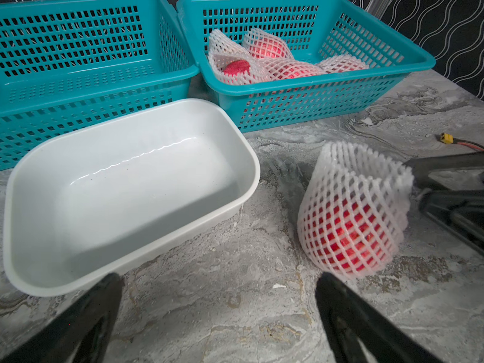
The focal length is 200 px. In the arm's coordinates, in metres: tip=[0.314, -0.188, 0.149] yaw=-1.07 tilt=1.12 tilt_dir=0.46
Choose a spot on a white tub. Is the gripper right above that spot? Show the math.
White tub: pixel (129, 184)
Going straight down, the gripper lands at: (211, 312)
Gap right in the picture ≈ -0.114 m
Gap up in the picture ≈ 0.134 m
Picture right, in the arm's axes = (cos(yaw), sin(yaw)) = (cos(-1.07), sin(-1.07)) = (0.480, -0.877)
Picture up, in the arm's axes = (-sin(yaw), cos(yaw)) = (0.877, 0.480)
Move = gap right * picture right + gap up * picture up = -0.114 * (0.480, -0.877) + 0.134 * (0.877, 0.480) = (0.063, 0.164) m
New position = tip + move = (0.314, -0.188) + (0.063, 0.164) = (0.377, -0.024) m
Distance to move = sqrt(0.063^2 + 0.164^2) = 0.176 m
Lined up (within 0.02 m)? 0.176 >= 0.02, so no
